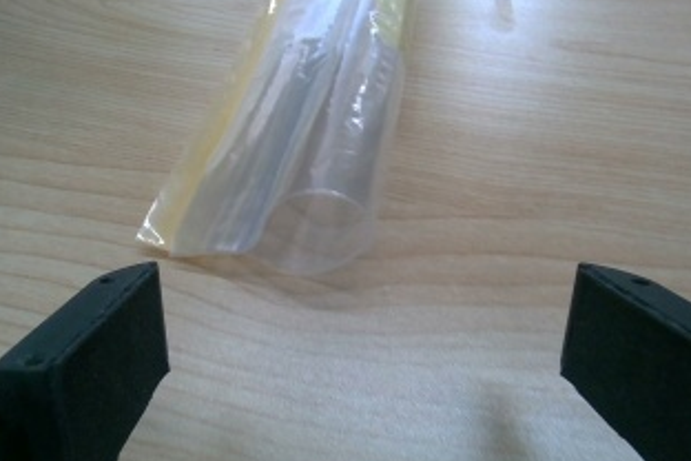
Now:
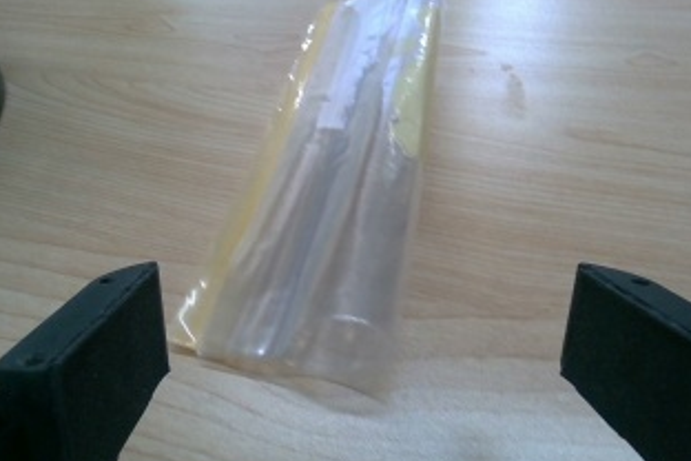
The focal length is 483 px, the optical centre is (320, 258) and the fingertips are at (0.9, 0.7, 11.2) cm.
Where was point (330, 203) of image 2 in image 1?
[307, 107]
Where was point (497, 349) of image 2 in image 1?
[480, 246]
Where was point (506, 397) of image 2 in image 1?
[488, 291]
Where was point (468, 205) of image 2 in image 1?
[451, 112]
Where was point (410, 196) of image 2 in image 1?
[389, 98]
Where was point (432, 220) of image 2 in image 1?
[413, 127]
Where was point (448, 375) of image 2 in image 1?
[431, 272]
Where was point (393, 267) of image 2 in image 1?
[370, 167]
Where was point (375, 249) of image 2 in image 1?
[353, 149]
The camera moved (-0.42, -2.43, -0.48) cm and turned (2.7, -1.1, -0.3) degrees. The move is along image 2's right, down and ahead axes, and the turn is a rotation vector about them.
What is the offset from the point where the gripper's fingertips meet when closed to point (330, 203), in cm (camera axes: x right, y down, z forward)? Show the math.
Same point in image 1: (307, 107)
Lens distortion: small
Without the rotation = (307, 107) rotated by (-2.7, 1.1, 0.3) degrees = (317, 132)
Disparity in y = 132 − 203 = -71 px
Pixels from centre = 132 − 258 = -126 px
Depth = (focal length × move down − pixels from centre × move ahead) ÷ disparity = (483 × (-2.43) − (-126) × (-0.48)) ÷ (-71) = (-1173.69 − 60.48) ÷ (-71) = -1234.17 ÷ (-71) = 17.4 cm
Right of the camera = (x − centre x) × depth ÷ focal length = (330 − 320) × 17.4 ÷ 483 = 0.4 cm
Down from the camera = (y − centre y) × depth ÷ focal length = (203 − 258) × 17.4 ÷ 483 = -2.0 cm
Offset = (right, down, depth) − fingertips = (0.4, -2.0, 17.4) − (0.9, 0.7, 11.2) = (-0.5, -2.7, 6.2) cm
If I closed now, would that point be between the fingertips? no
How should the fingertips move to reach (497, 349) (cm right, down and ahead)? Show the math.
Same point in image 1: (480, 246)
Lens distortion: small
Without the rotation = (480, 246) rotated by (-2.7, 1.1, 0.3) degrees = (490, 270)
Disparity in y = 270 − 349 = -79 px
Pixels from centre = 270 − 258 = 12 px
Depth = (focal length × move down − pixels from centre × move ahead) ÷ disparity = (483 × (-2.43) − 12 × (-0.48)) ÷ (-79) = (-1173.69 − (-5.76)) ÷ (-79) = -1167.93 ÷ (-79) = 14.8 cm
Right of the camera = (x − centre x) × depth ÷ focal length = (497 − 320) × 14.8 ÷ 483 = 5.4 cm
Down from the camera = (y − centre y) × depth ÷ focal length = (349 − 258) × 14.8 ÷ 483 = 2.8 cm
Offset = (right, down, depth) − fingertips = (5.4, 2.8, 14.8) − (0.9, 0.7, 11.2) = (4.5, 2.1, 3.6) cm
If I closed now, would that point be between the fingertips? no
